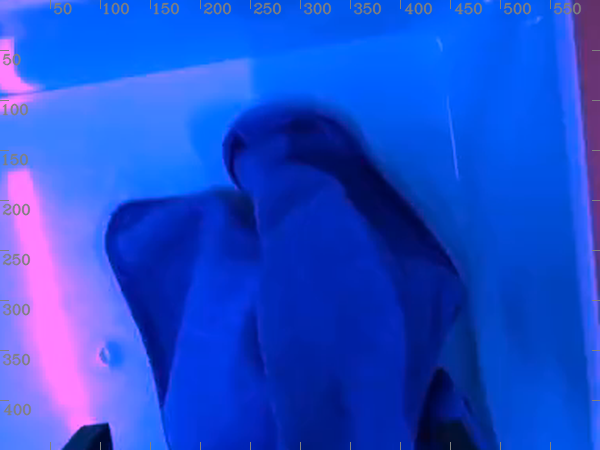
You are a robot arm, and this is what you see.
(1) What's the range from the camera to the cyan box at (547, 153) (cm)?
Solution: 15.5 cm
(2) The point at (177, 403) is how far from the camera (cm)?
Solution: 22.0 cm
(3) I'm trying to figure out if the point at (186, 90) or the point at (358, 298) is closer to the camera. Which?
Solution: The point at (358, 298)
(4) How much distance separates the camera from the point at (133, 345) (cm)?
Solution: 25.5 cm
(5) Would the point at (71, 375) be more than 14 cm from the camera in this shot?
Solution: Yes
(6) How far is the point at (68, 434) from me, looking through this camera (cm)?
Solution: 26.2 cm
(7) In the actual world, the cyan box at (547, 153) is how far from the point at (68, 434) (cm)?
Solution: 22.3 cm
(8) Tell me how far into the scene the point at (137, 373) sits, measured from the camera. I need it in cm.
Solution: 25.7 cm
